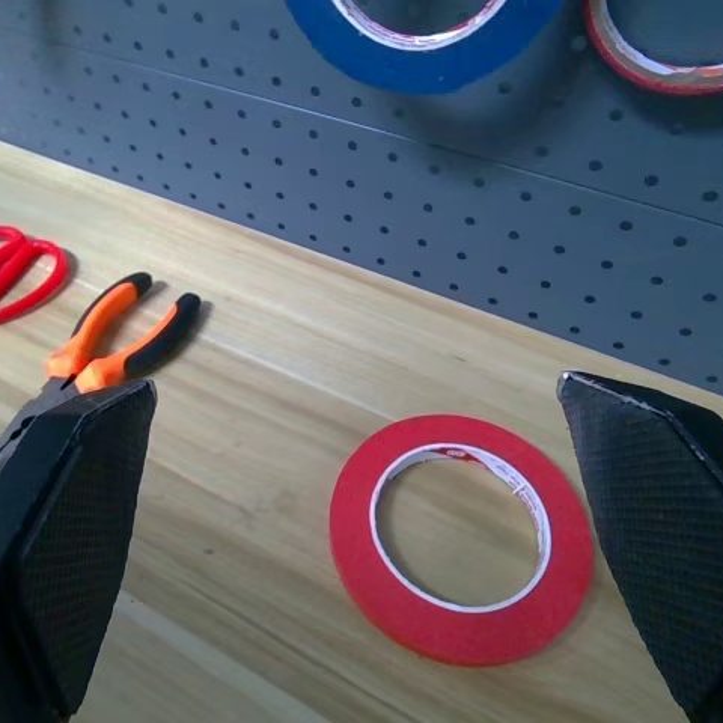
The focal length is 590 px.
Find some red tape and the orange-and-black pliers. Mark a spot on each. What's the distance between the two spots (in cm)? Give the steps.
Red tape: at (514, 628), depth ≈ 24.6 cm
Orange-and-black pliers: at (76, 372), depth ≈ 32.1 cm
Gap across the image ≈ 23.7 cm
Depth gap = 32.1 − 24.6 = 7.5 cm
Total distance = √(gap across the image² + depth gap²) = √(23.7² + 7.5²) = 24.9 cm
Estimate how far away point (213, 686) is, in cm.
23.6
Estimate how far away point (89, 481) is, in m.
0.072
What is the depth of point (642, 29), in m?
0.234
